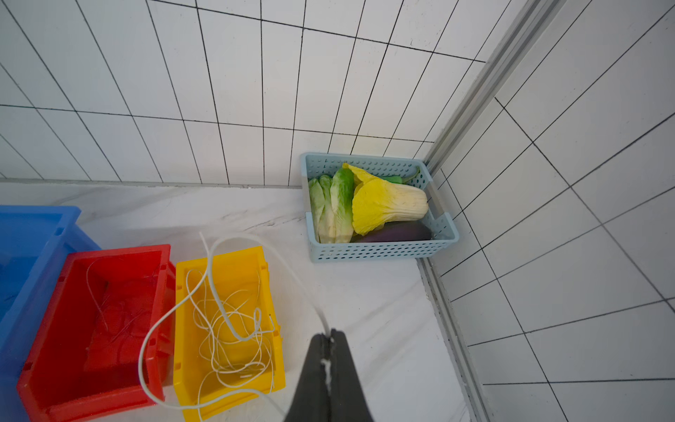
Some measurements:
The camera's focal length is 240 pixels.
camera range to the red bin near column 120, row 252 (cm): 32.8
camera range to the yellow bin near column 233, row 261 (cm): 36.4
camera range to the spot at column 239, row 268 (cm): 38.3
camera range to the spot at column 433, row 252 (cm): 49.7
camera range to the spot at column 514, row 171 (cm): 39.5
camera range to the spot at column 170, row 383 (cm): 32.3
